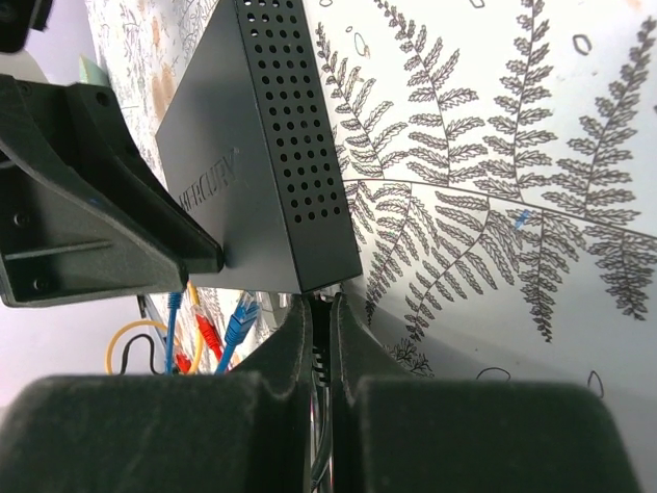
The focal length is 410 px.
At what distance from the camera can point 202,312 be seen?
358 mm

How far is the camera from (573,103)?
75 mm

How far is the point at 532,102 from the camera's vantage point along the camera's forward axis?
0.265 feet

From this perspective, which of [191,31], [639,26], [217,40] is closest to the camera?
[639,26]

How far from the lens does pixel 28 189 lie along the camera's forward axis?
177 mm

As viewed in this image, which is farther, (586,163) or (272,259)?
(272,259)

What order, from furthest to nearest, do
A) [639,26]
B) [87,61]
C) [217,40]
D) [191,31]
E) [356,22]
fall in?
[87,61]
[191,31]
[217,40]
[356,22]
[639,26]

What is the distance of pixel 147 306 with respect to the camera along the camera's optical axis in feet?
2.527

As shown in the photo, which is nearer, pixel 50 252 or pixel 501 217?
pixel 501 217

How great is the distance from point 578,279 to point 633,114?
0.103 feet

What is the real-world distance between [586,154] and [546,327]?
0.123 ft

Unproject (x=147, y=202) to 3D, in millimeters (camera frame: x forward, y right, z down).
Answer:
(194, -86, -21)

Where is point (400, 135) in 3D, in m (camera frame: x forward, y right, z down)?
(0.114, 0.020, -0.031)

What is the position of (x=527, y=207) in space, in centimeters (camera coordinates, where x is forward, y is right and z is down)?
(8.7, 4.2, -0.8)

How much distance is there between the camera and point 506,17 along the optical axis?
82mm

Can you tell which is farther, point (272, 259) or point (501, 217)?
point (272, 259)

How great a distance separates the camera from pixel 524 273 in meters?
0.091

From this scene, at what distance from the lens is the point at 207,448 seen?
0.030 metres

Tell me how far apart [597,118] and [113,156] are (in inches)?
7.88

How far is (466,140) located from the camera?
0.096m

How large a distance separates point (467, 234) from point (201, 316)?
11.45 inches

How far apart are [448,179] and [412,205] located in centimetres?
1.5

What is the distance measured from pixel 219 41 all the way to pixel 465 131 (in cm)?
9.3
